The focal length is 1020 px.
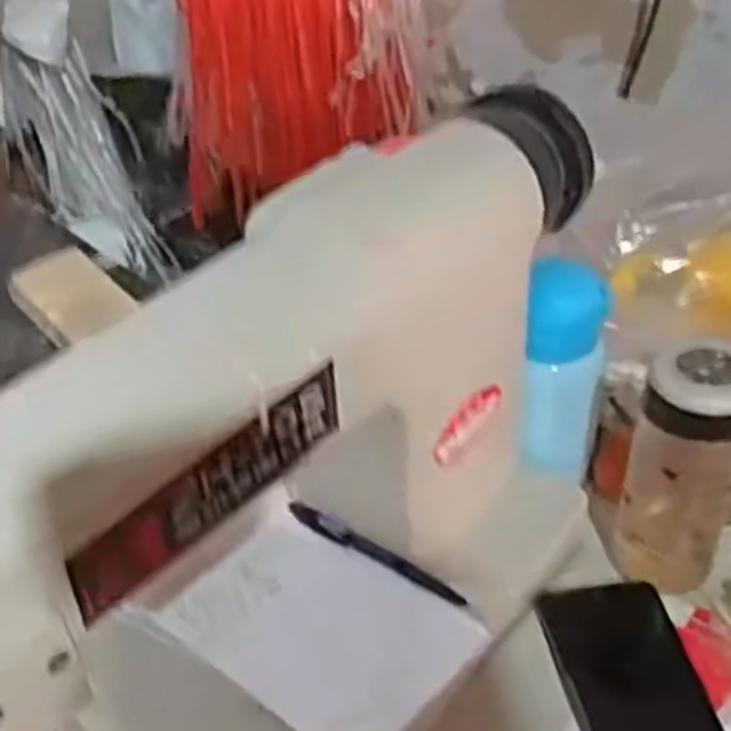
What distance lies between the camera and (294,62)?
1.074m

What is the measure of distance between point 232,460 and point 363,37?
702 millimetres

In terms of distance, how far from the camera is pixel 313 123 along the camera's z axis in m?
1.098

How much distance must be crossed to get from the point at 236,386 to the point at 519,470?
0.277 meters

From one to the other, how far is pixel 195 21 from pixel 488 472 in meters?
0.639

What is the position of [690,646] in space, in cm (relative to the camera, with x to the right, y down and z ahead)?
(19.8, 17.4, 63.8)

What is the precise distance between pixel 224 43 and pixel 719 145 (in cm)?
49.4

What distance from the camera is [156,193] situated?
148.7cm

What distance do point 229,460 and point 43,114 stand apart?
1255 mm

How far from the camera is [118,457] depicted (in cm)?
39.6

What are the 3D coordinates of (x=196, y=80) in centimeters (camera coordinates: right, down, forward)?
(-18.2, -30.2, 110.3)

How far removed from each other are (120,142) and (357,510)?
1003mm

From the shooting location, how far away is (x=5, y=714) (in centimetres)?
38.4

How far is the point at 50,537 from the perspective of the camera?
383mm

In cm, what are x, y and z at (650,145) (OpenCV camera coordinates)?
(27.2, -21.0, 103.5)

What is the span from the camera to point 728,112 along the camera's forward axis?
98.9cm

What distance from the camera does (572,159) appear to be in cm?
62.1

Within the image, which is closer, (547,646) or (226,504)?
(226,504)

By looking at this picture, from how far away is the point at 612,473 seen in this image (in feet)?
2.432
